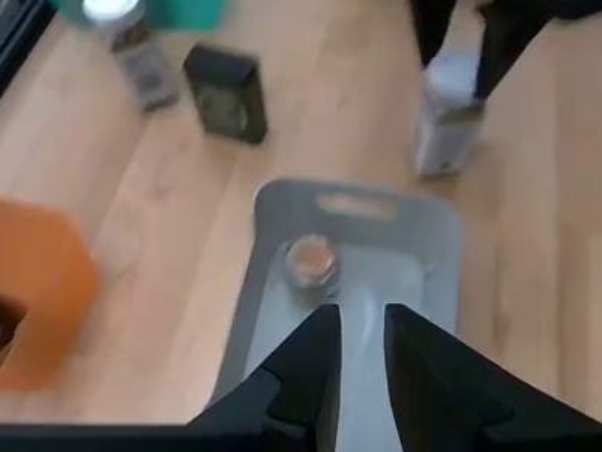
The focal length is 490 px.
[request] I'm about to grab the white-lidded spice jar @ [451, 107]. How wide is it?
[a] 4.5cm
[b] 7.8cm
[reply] [a] 4.5cm
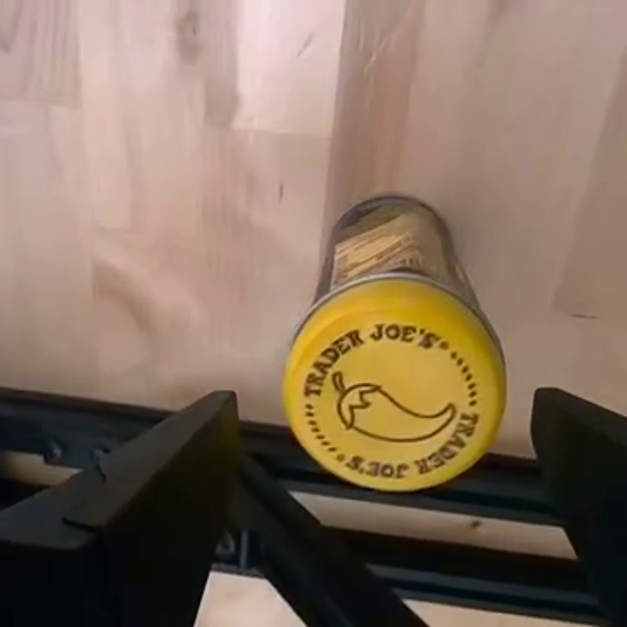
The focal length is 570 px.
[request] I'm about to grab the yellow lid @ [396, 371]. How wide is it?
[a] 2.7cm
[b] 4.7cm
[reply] [b] 4.7cm
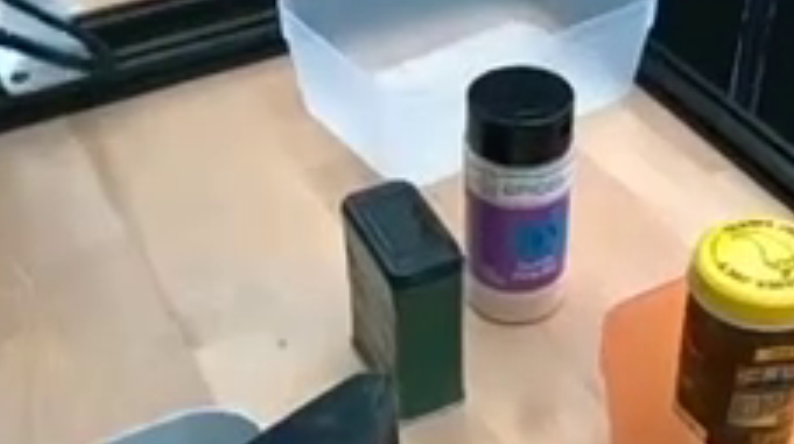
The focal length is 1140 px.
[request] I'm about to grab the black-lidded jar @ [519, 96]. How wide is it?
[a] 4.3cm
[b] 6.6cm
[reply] [a] 4.3cm
